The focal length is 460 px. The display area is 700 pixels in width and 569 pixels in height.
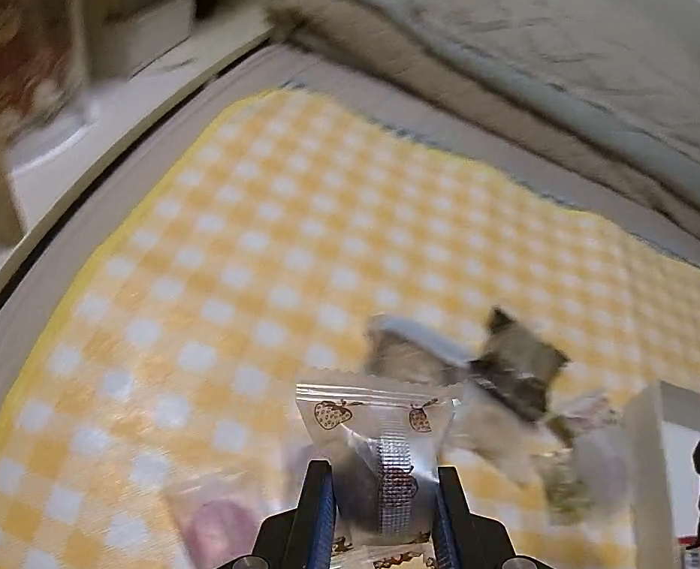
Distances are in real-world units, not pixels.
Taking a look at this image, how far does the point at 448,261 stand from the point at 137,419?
32.4 cm

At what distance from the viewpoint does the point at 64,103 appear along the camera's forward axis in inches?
17.04

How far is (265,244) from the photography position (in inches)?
15.96

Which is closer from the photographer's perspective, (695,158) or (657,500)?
(657,500)

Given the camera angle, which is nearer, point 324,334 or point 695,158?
point 324,334

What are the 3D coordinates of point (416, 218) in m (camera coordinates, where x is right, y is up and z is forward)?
(0.068, 0.070, 0.500)

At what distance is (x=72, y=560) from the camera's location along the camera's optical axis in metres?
0.205

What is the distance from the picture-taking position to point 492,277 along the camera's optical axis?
477 mm

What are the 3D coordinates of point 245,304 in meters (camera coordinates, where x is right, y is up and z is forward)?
(-0.079, -0.014, 0.360)

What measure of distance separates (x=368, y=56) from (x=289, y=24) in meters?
0.148

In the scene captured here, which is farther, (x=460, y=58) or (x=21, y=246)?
(x=460, y=58)

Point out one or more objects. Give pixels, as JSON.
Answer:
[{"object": "clear shiny plastic wrapper", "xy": [380, 460]}]

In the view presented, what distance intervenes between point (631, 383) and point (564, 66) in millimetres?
584

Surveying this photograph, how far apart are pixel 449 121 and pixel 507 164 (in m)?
0.116

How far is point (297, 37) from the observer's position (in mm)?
741

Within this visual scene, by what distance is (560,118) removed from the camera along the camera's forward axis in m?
0.721

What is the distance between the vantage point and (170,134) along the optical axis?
49.1cm

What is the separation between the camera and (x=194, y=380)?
1.006 feet
